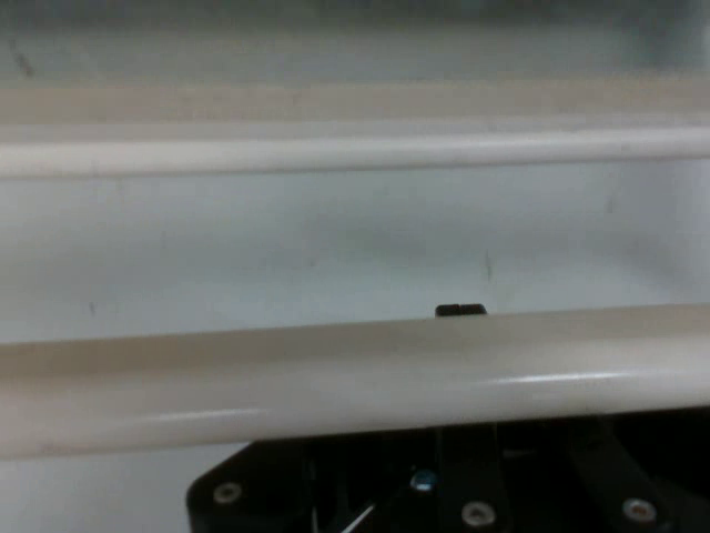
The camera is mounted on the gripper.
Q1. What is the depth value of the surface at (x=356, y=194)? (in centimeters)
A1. 30.2 cm

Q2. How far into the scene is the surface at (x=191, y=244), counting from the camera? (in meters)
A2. 0.285 m

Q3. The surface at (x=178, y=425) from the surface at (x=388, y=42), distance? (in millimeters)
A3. 274 mm

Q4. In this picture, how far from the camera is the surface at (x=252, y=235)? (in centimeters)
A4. 28.9 cm

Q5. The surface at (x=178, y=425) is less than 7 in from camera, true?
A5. Yes

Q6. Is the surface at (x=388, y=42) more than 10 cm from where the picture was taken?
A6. Yes

